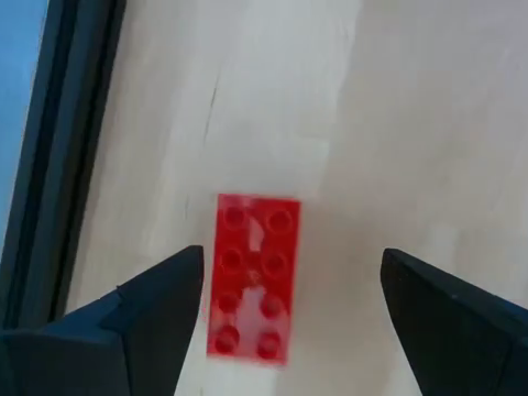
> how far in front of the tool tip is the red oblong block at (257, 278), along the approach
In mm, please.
Roughly 19mm.
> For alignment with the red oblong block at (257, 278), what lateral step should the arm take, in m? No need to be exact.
Left 0.01m.
